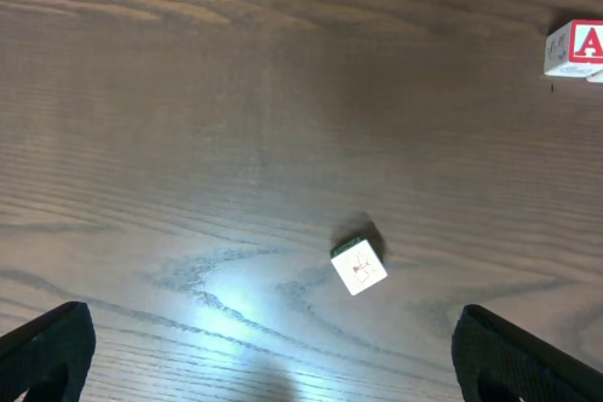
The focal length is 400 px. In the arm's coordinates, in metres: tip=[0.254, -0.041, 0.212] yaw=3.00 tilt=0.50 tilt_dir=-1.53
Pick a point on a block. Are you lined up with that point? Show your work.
Block: at (579, 55)
Spot straight below the gripper: (295, 235)
Gap right in the picture: about 0.196 m
Gap up in the picture: about 0.130 m
Picture right, in the arm's axes = (cos(yaw), sin(yaw)) = (cos(3.00), sin(3.00)) = (-0.990, 0.141)
Picture up, in the arm's axes = (-sin(yaw), cos(yaw)) = (-0.141, -0.990)
Move = gap right * picture right + gap up * picture up = 0.196 * (-0.990, 0.141) + 0.130 * (-0.141, -0.990) = (-0.212, -0.101) m
Goal = tip + move = (0.254, -0.041) + (-0.212, -0.101) = (0.042, -0.142) m
Length of the move = sqrt((-0.212)^2 + (-0.101)^2) = 0.235 m
Lined up (within 0.02 m)? 0.235 >= 0.02, so no
